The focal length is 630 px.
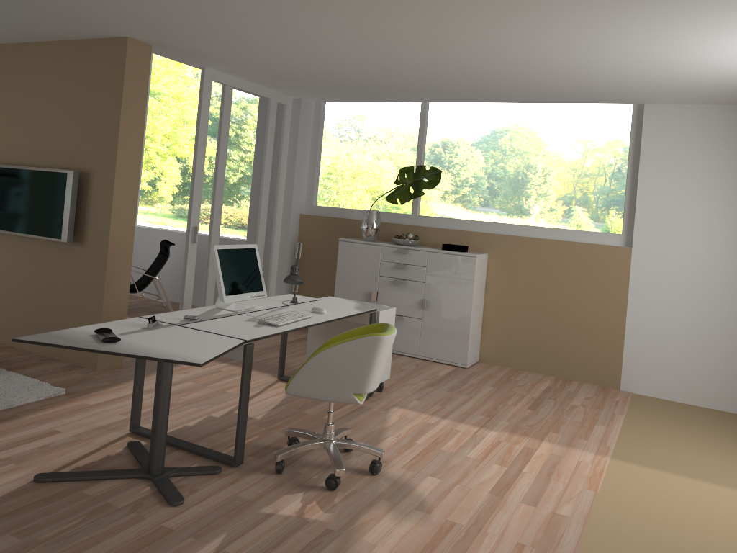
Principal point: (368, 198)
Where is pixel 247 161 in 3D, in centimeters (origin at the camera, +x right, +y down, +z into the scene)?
(-126, -38, 663)

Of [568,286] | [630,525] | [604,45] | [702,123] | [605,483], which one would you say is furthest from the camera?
[568,286]

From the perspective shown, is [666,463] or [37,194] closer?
[666,463]

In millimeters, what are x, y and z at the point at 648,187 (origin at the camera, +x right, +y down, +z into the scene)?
(2541, -96, 5756)

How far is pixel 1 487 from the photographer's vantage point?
118 inches

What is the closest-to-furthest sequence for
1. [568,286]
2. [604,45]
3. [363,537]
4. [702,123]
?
[363,537] < [604,45] < [702,123] < [568,286]

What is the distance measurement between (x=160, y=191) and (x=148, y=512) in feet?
40.6

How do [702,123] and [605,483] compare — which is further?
[702,123]

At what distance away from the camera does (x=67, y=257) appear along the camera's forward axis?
516 cm

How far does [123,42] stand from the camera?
500 centimetres

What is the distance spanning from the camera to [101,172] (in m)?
5.04

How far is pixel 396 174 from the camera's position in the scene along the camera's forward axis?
702cm

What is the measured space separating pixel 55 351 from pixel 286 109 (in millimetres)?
3459

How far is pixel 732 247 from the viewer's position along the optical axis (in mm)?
5434

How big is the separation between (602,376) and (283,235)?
3655mm

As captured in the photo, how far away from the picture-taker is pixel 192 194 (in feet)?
19.4

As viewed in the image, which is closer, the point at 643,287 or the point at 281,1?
the point at 281,1

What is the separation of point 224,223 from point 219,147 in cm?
77

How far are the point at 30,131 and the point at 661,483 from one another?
17.8 feet

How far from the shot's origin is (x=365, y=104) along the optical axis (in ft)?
23.7

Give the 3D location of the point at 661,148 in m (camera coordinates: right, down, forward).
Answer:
(2.64, -0.45, 5.72)

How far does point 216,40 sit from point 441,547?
3.73m

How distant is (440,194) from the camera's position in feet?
22.2
